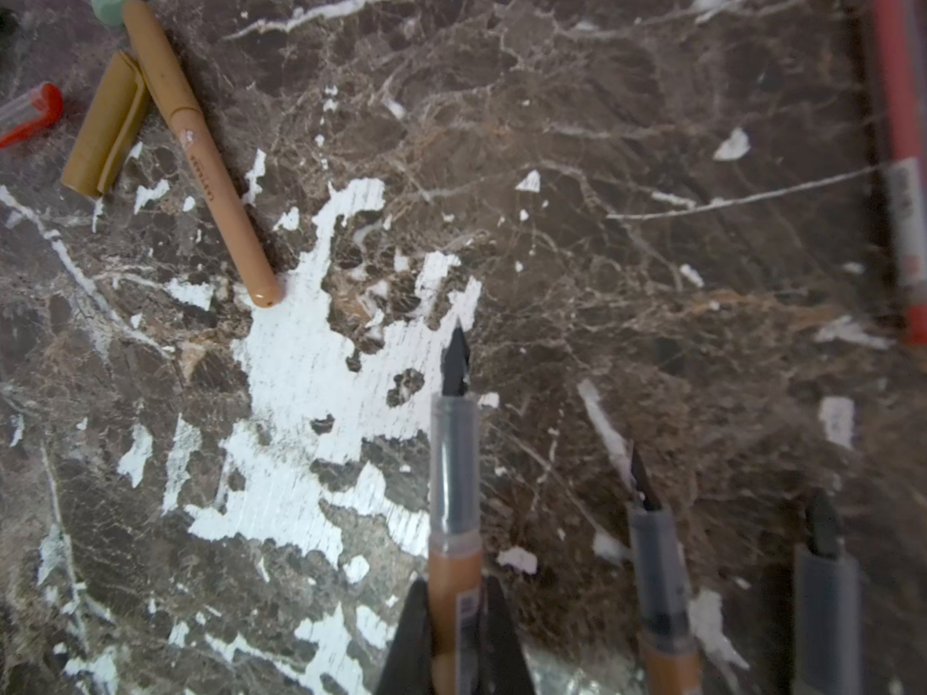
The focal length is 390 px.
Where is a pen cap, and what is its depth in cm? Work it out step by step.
Location: (119, 107)
Opposite edges: (81, 193), (137, 67)
Apparent size = √((137 - 81)² + (193 - 67)²) = 138 px
Real size ≈ 5.5 cm
Distance from the camera = focal length × real size / apparent size = 390 × 5.5 / 138 = 15.5 cm
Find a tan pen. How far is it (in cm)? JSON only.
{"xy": [165, 78], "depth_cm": 15.1}
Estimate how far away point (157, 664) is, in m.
0.15
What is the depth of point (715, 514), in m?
0.10
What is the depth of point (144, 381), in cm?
16.3
